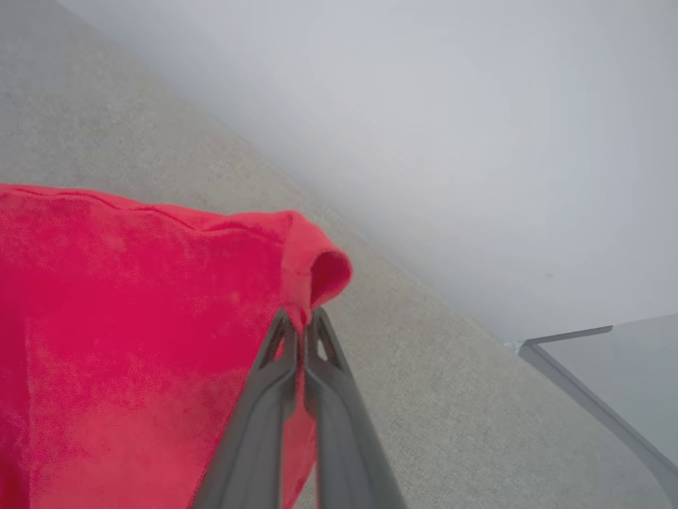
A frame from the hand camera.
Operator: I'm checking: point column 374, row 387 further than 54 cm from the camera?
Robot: No
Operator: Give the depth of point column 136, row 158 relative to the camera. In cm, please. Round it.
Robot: 28 cm
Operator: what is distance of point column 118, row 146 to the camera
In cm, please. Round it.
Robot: 27 cm
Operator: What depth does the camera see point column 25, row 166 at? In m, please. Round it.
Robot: 0.24 m
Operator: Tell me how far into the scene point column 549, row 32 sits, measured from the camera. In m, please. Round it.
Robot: 0.27 m
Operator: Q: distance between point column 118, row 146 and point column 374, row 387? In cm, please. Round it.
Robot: 29 cm
